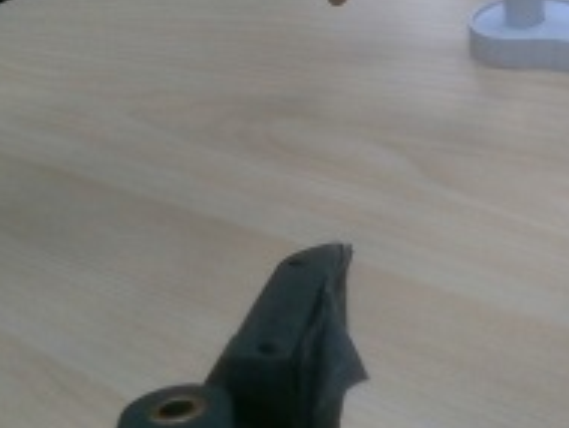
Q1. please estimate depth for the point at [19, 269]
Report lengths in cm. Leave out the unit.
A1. 29

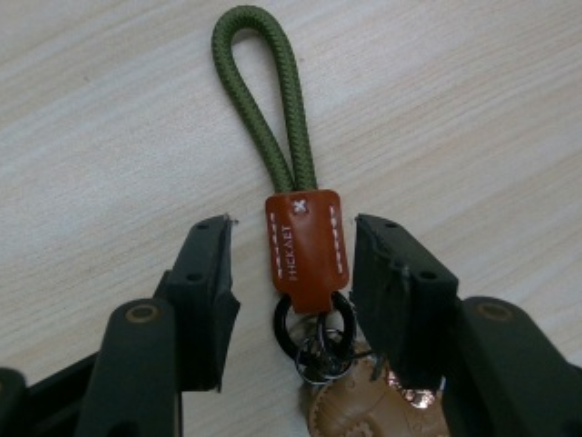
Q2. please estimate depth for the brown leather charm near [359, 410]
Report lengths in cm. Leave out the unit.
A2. 13

